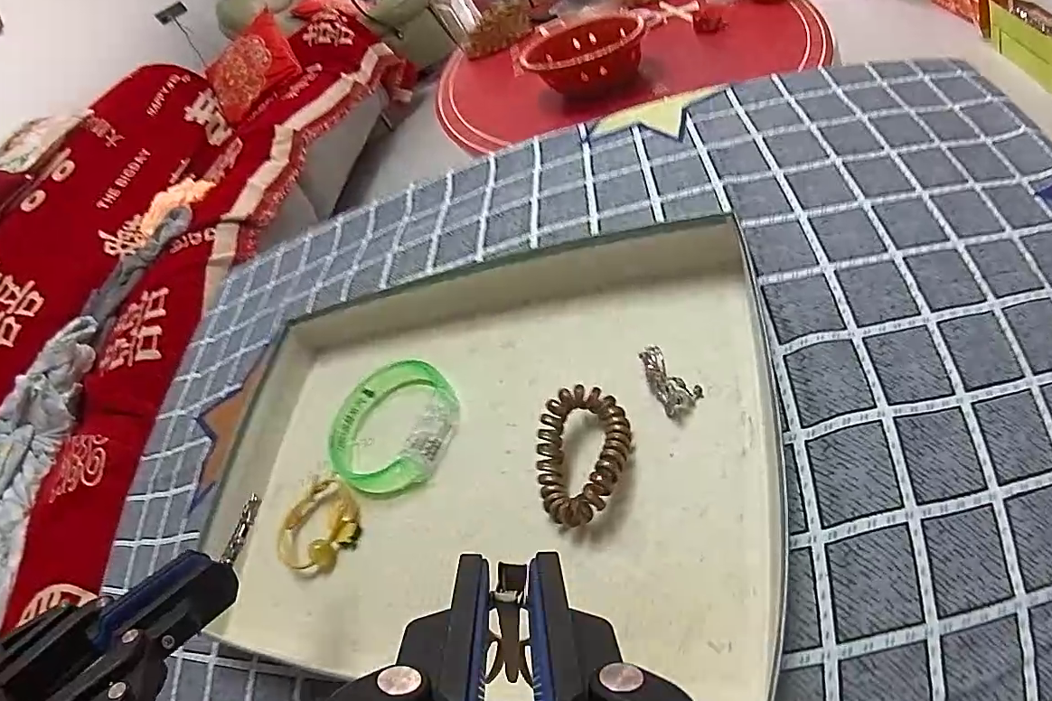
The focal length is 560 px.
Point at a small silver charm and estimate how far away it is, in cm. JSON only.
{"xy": [676, 397], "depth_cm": 22.1}
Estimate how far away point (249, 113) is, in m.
1.68
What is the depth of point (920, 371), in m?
0.18
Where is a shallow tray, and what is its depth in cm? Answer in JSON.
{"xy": [680, 559], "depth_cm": 19.4}
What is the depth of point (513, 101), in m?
0.73
